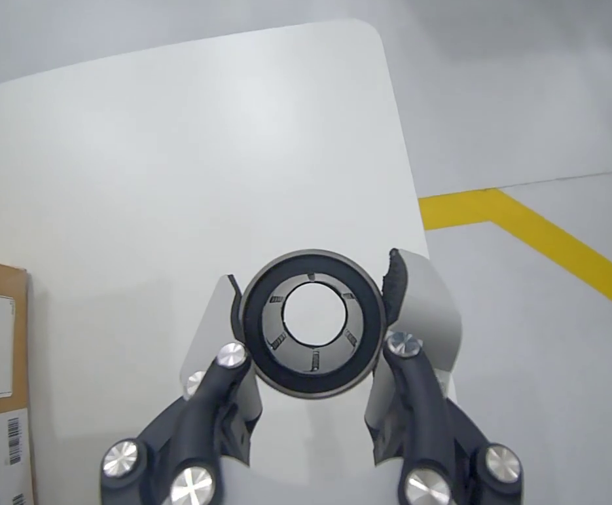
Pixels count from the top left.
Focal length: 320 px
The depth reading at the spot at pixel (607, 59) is 98.6cm.
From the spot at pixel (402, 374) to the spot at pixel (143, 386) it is 23.0cm.
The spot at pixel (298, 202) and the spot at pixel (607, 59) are 143.6cm apart.
